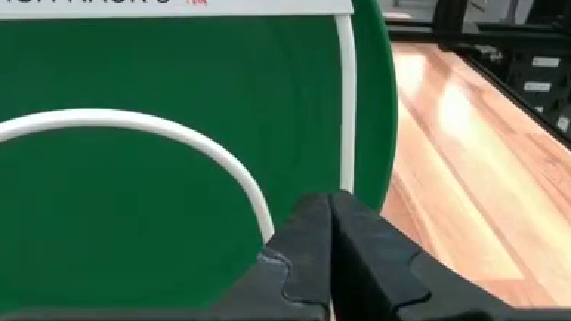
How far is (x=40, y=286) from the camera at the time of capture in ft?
0.606

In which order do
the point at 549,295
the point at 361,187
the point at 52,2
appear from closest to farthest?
the point at 52,2 → the point at 361,187 → the point at 549,295

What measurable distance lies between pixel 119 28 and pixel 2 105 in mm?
46

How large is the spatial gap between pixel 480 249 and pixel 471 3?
1.859 ft

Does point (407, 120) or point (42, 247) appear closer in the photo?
point (42, 247)

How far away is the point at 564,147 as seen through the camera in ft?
1.591

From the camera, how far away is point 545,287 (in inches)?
12.41

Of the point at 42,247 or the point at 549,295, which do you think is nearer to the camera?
the point at 42,247

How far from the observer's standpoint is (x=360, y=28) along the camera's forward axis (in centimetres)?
18.4

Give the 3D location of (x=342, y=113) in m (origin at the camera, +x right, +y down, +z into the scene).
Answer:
(0.022, -0.019, 0.186)

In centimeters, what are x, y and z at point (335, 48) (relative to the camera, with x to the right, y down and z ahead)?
(1.8, -4.2, 17.7)

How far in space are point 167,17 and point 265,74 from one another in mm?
40

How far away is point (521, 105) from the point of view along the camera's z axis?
1.868ft

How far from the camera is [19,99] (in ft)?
0.510

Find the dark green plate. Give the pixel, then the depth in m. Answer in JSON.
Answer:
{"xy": [102, 247], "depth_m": 0.184}

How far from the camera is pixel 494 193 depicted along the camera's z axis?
1.329 ft

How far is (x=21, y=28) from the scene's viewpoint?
146 millimetres

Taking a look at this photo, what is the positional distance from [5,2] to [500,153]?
0.441 meters
